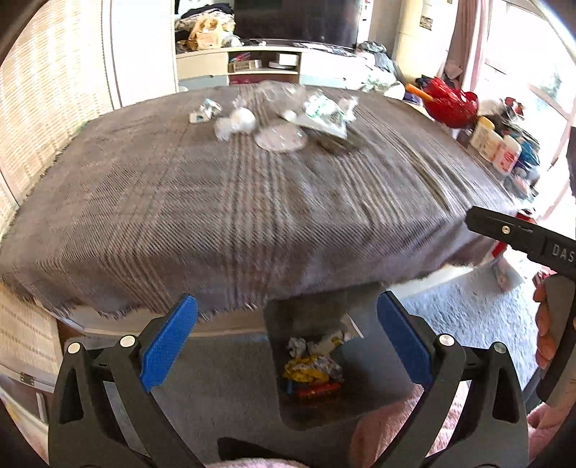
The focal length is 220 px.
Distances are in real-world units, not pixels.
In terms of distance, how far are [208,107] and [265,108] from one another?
106 millimetres

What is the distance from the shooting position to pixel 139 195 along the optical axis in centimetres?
19.1

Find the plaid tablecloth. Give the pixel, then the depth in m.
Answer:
(234,201), 0.193 m

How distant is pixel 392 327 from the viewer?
0.086 metres

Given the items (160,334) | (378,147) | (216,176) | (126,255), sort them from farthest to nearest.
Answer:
(378,147) → (216,176) → (126,255) → (160,334)

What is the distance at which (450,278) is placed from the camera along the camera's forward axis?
555 mm

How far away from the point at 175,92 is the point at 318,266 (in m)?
1.148

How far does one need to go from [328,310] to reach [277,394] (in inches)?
8.58

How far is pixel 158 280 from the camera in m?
0.179

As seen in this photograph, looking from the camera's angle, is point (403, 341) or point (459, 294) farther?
point (459, 294)

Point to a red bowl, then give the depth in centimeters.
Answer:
(450, 104), 43.0 centimeters

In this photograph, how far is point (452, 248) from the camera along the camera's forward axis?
0.285 metres

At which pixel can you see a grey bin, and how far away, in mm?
(367, 378), 376 mm

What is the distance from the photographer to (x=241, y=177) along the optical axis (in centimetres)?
21.6

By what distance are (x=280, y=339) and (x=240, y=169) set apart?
0.370 meters

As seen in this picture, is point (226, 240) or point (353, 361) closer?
point (226, 240)

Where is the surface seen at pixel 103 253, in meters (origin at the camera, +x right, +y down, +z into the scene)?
(-0.165, 0.019, 0.145)

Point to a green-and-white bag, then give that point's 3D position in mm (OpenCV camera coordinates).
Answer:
(324, 113), at (52, -174, 289)

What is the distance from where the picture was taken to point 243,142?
263 millimetres

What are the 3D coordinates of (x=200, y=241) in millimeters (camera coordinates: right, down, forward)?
(-70, 7, 165)

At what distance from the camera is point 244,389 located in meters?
0.378
